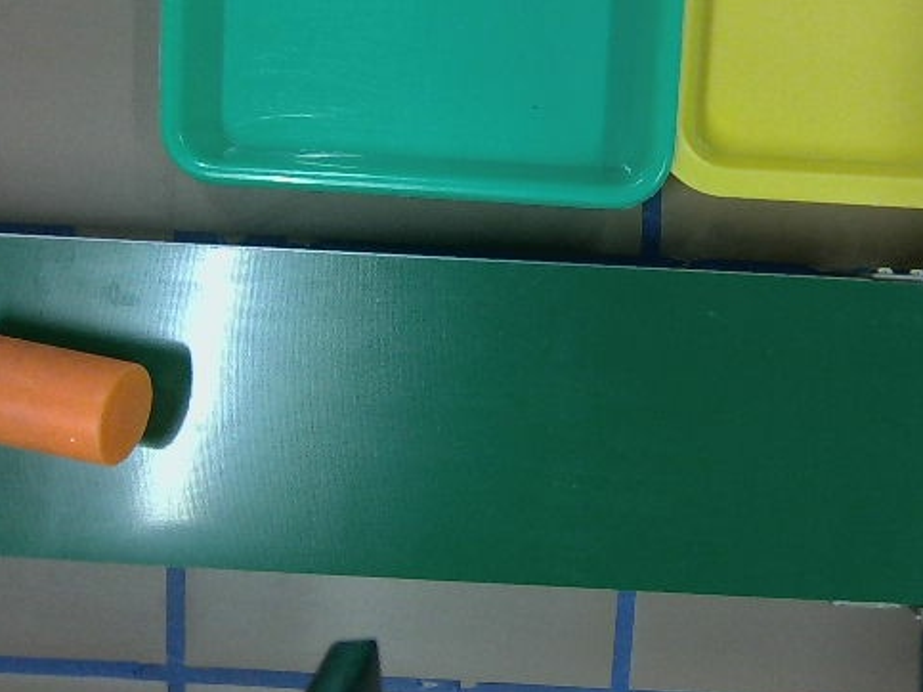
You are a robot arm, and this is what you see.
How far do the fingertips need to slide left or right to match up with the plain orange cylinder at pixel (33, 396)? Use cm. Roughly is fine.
left 24 cm
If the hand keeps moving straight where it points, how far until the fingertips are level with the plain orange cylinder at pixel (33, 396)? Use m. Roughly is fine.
0.22 m
